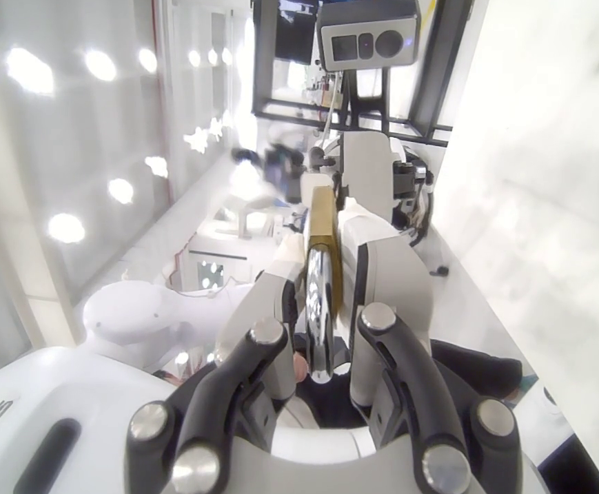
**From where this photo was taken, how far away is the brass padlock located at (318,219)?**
12.2 cm

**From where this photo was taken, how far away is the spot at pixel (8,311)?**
395.3 cm

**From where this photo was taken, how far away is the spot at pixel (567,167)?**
26.4 cm

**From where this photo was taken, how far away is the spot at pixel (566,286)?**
25.3 cm

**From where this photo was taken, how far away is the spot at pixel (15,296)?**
386.2 cm

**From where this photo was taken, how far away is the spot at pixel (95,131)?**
428.7 cm

